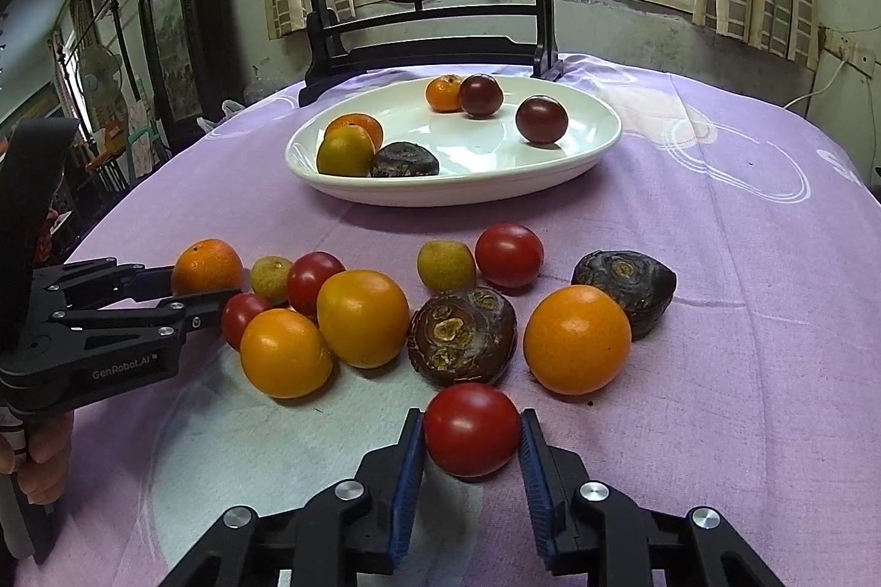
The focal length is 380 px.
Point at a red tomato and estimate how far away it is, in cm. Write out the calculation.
Position in the image: (471, 421)
Opposite edges: (424, 434), (520, 427)
Span in pixels = √((520 - 424)² + (434 - 427)²) = 96 px
Real span ≈ 2.9 cm
Distance from the camera = focal length · real span / span in pixels = 380 · 2.9 / 96 = 11.5 cm
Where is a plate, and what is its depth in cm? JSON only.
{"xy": [458, 195], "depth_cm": 18.5}
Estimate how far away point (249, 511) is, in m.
0.064
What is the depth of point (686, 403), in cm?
12.8
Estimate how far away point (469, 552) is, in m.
0.103
